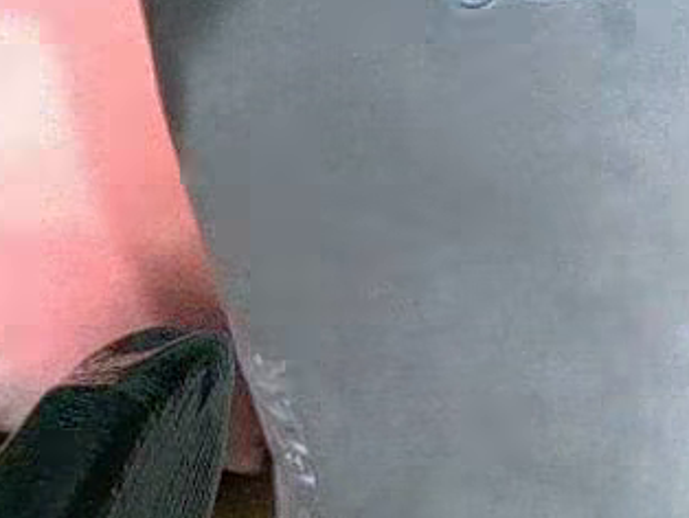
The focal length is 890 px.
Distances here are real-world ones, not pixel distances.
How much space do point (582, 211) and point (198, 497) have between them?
0.744 ft

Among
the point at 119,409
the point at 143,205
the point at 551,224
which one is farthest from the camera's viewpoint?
the point at 143,205

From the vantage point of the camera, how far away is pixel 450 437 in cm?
31.4

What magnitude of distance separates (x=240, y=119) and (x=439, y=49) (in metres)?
0.074

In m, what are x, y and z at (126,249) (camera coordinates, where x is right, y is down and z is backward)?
(-0.115, -0.005, -0.495)

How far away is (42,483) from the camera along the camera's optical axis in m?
0.070

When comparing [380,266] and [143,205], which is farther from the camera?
[143,205]

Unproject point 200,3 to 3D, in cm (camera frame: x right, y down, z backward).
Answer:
(-4.6, -8.3, -30.1)

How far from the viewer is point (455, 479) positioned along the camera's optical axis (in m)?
0.322

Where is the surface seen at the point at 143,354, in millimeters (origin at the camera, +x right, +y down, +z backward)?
(-20, 10, -93)

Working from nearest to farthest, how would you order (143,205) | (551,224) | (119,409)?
(119,409)
(551,224)
(143,205)

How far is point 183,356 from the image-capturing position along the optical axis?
0.306ft

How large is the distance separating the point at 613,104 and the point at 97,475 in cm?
24.7

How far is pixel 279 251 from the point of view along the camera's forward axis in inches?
12.64

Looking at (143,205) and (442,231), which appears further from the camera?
(143,205)

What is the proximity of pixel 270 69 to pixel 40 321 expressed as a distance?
0.772 feet

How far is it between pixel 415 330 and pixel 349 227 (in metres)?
0.042

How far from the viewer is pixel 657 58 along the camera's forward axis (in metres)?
0.280

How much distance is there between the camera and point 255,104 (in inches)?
12.15

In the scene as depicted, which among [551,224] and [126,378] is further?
[551,224]

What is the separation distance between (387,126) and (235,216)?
0.066 m

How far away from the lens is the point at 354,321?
31.7 cm

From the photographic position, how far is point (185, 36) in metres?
0.307
